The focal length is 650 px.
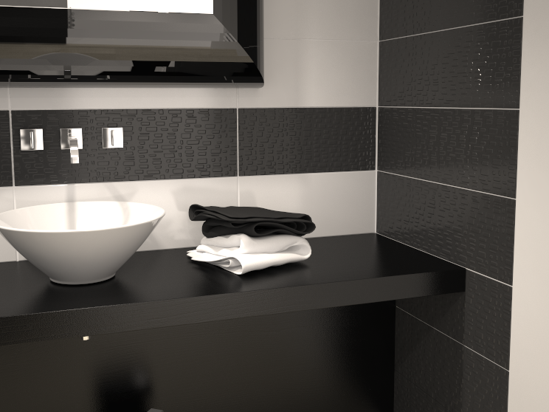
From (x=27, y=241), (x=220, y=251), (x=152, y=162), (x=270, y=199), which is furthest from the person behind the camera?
(x=270, y=199)

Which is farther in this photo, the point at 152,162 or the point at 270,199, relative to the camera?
the point at 270,199

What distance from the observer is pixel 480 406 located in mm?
2296

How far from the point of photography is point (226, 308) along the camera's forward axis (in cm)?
203

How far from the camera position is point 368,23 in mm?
2767

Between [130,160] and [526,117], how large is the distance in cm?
143

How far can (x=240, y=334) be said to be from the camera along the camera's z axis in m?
2.58

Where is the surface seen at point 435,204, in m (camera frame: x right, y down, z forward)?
(0.61, -0.01, 2.47)

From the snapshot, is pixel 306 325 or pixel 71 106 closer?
pixel 71 106

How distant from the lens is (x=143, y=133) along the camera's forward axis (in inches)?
99.1

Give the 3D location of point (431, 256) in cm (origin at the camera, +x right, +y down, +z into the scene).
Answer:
(59, 19, 249)

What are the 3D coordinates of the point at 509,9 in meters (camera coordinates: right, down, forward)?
(0.73, -0.61, 2.01)

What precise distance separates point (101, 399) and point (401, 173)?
1455mm

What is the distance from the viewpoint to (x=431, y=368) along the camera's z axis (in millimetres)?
2575

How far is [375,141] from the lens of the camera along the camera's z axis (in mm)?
2868

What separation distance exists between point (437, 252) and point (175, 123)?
3.68ft

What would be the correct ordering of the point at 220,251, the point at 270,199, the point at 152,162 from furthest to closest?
1. the point at 270,199
2. the point at 152,162
3. the point at 220,251

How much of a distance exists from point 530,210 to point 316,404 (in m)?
1.25

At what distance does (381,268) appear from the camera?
2319 mm

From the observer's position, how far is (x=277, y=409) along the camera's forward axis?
268 centimetres

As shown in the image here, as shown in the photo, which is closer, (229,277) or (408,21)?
(229,277)

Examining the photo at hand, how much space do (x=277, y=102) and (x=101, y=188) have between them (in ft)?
2.58

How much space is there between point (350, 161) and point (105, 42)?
3.83 feet
